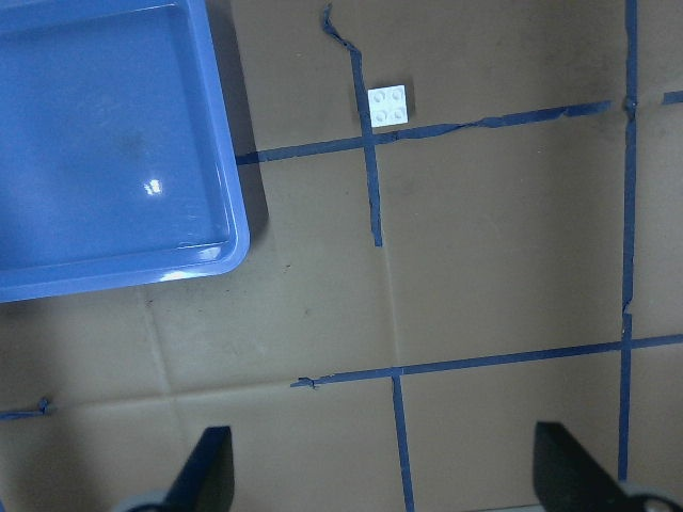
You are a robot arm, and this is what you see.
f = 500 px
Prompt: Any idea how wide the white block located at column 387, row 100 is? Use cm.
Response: roughly 3.1 centimetres

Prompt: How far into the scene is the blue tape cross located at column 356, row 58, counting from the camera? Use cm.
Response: roughly 44.2 centimetres

